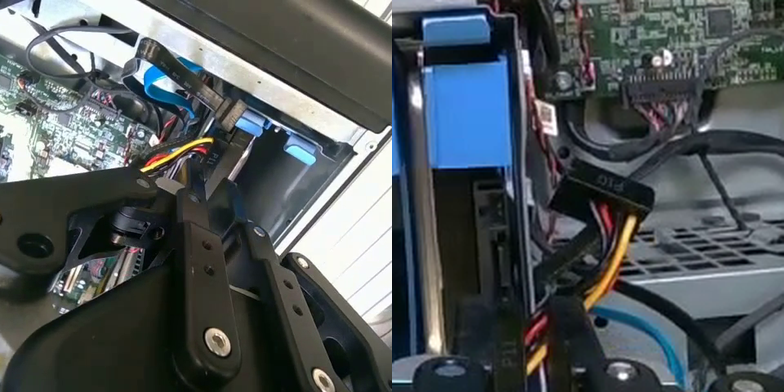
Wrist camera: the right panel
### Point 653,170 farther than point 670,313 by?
4.2 inches

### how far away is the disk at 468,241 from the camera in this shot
7.6 inches

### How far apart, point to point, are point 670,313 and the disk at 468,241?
2.7 inches

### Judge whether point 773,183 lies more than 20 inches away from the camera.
No

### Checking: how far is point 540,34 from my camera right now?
10.8 inches

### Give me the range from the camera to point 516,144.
7.5 inches

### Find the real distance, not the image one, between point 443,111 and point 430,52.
0.6 inches

